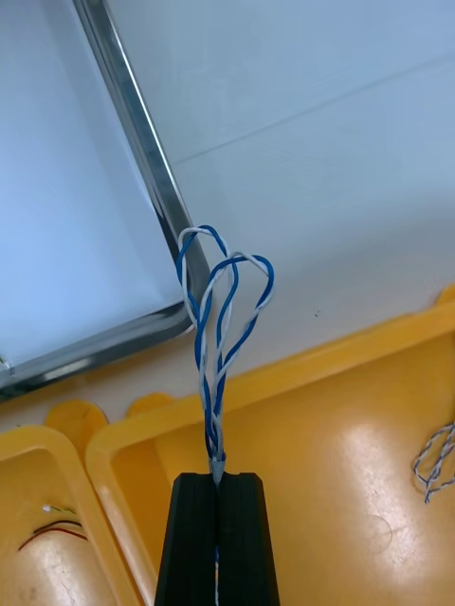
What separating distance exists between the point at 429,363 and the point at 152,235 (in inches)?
8.90

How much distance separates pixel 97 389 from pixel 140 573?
125 millimetres

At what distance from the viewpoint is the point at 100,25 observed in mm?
236

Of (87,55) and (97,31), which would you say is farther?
(87,55)

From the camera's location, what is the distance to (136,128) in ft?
0.79

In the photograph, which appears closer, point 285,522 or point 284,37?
point 284,37

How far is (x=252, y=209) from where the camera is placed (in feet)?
0.90

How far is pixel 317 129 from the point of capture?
0.873 feet

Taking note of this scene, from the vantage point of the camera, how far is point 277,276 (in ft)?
0.91

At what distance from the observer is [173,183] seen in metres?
0.24

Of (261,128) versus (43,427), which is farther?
(261,128)

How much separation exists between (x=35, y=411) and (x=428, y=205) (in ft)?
1.10

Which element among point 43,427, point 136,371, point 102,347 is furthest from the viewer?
point 136,371

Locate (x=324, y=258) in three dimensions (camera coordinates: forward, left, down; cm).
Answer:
(27.4, -7.7, -3.2)

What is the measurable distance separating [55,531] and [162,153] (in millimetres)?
303

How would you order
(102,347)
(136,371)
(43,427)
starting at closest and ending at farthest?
(43,427) → (102,347) → (136,371)

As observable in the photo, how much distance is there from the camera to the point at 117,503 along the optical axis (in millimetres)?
227

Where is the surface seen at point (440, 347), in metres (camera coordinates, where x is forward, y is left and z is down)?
(0.274, -0.163, 0.034)

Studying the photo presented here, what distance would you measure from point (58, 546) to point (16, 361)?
0.512ft

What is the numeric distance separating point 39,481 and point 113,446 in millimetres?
124

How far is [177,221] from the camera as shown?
24.4cm

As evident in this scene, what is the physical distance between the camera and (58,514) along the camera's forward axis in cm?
29.8

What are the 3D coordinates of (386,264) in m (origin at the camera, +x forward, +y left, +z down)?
(0.272, -0.122, -0.028)
